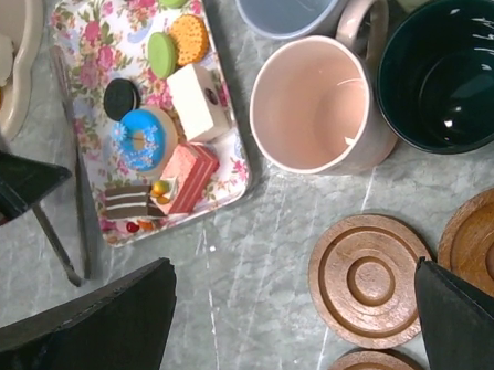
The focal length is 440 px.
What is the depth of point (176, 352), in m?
0.468
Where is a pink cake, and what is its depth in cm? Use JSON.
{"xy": [192, 166], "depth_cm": 39.5}
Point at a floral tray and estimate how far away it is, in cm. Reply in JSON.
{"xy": [101, 33], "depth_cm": 49.0}
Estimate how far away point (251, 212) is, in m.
0.412
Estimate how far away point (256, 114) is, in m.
0.302
